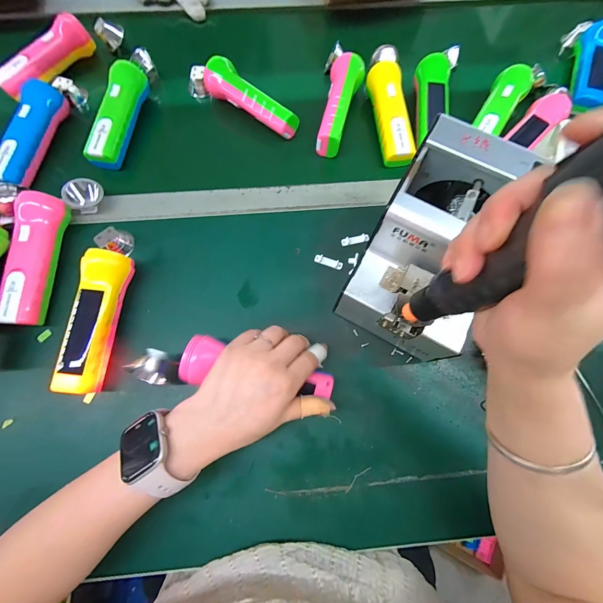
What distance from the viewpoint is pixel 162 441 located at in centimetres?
21.5

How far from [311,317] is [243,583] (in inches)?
10.47

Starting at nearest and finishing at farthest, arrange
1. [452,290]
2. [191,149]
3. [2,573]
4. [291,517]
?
[452,290], [2,573], [291,517], [191,149]

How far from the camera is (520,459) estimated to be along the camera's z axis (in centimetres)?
19.4

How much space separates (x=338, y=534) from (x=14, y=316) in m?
0.419

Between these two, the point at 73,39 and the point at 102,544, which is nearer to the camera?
the point at 102,544

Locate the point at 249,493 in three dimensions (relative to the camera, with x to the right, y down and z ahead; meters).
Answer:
(-0.054, 0.201, 0.296)

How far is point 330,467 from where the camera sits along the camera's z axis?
0.304 meters

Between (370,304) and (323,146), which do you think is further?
(323,146)

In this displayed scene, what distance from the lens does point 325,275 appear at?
36.5cm

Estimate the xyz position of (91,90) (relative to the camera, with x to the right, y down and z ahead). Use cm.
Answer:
(-33.1, -33.3, 44.4)

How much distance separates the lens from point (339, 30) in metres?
0.546

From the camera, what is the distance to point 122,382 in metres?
0.328

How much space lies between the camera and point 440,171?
0.873 feet

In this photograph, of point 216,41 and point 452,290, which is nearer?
point 452,290

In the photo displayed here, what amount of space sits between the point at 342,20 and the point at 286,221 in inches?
18.06

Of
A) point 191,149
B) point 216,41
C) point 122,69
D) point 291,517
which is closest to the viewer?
point 291,517

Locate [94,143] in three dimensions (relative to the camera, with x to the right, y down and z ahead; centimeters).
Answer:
(-27.7, -21.1, 37.6)

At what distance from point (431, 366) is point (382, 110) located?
1.184ft

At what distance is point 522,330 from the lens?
0.132 meters

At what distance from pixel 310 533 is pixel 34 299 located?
39.6cm

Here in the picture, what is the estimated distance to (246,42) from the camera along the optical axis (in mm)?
531

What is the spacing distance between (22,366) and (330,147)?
0.476 m
